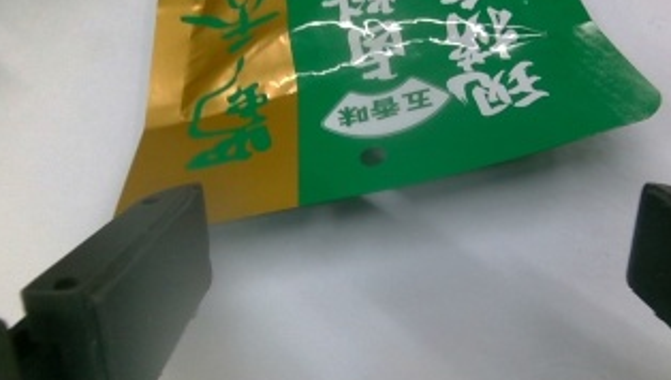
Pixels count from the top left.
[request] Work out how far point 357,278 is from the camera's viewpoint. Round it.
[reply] ~13 centimetres
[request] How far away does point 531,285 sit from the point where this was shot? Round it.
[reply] ~12 centimetres
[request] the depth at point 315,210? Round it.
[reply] ~15 centimetres
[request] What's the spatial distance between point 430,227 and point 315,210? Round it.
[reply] ~4 centimetres
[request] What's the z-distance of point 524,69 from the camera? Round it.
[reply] ~14 centimetres
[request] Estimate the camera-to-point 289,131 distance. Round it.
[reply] ~15 centimetres
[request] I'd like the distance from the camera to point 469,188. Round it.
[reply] ~14 centimetres
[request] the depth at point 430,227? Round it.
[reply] ~14 centimetres
